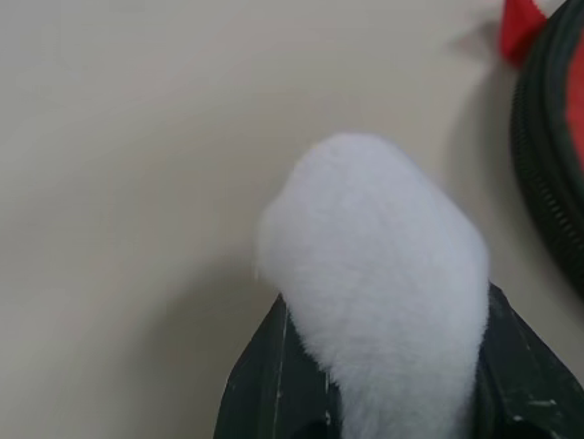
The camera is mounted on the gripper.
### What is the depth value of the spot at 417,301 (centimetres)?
6.6 cm

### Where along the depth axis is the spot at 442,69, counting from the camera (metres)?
0.169 m

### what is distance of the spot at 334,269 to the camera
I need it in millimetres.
69 mm

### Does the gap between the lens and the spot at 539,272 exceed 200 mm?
No

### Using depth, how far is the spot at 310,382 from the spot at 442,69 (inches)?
5.3 in

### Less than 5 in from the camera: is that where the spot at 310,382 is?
Yes

